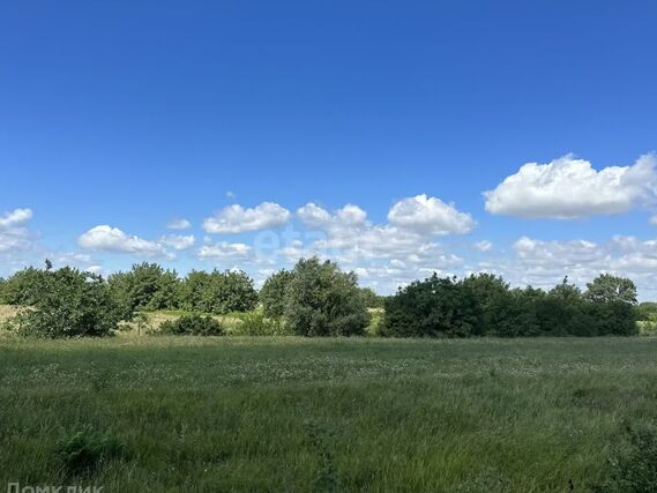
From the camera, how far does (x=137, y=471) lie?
583 centimetres

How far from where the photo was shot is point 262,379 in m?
13.7

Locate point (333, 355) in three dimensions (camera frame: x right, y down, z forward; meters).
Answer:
(0.19, 4.67, 24.75)

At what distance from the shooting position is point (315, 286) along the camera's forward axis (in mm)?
56766

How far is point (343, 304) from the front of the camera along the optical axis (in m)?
57.2

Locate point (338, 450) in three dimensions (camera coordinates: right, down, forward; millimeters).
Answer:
(120, 2393, 6735)

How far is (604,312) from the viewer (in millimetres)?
74350

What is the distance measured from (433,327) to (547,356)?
29.6m

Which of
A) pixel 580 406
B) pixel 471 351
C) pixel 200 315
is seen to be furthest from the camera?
pixel 200 315

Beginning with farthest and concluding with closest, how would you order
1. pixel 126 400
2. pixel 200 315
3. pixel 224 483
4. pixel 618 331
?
pixel 618 331 > pixel 200 315 > pixel 126 400 > pixel 224 483

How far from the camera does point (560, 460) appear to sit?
6.95 metres

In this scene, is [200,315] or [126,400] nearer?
[126,400]

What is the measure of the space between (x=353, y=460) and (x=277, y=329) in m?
53.2

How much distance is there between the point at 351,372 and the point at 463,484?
35.6 feet

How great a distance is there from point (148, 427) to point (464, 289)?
5411 centimetres

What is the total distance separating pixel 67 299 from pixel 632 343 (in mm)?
42187

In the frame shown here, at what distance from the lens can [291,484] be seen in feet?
18.6

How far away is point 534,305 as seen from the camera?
68193mm

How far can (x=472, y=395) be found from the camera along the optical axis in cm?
1099

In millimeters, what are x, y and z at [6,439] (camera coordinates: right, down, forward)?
(-3594, 2153, 6328)

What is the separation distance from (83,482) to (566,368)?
17.2 metres

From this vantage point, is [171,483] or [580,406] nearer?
[171,483]
